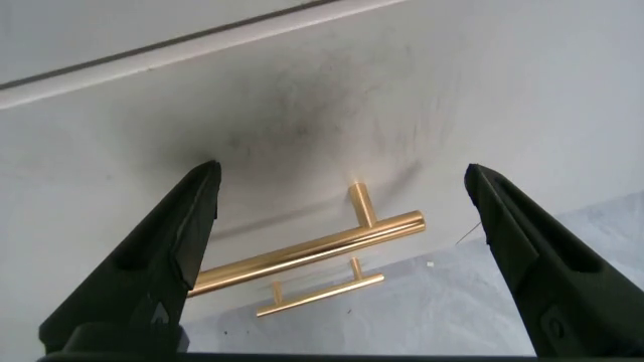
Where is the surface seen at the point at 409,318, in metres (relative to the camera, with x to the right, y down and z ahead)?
(0.146, 0.225, 0.534)

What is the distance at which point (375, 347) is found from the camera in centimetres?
52.5

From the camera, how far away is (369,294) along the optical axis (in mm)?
559

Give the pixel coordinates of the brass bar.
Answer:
(313, 250)

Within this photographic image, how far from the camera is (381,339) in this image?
528mm

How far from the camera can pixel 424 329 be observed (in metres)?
0.53

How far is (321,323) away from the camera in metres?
0.55

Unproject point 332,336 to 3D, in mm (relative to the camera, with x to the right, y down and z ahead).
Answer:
(22, 258, 542)

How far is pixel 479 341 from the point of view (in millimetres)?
506

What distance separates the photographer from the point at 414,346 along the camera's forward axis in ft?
1.70

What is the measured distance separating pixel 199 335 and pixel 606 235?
0.71 metres

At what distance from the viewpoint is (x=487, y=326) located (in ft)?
1.68

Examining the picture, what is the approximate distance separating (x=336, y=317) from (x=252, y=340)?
15.1 centimetres

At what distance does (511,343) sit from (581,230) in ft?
0.76

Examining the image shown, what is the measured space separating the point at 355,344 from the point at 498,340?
221 mm
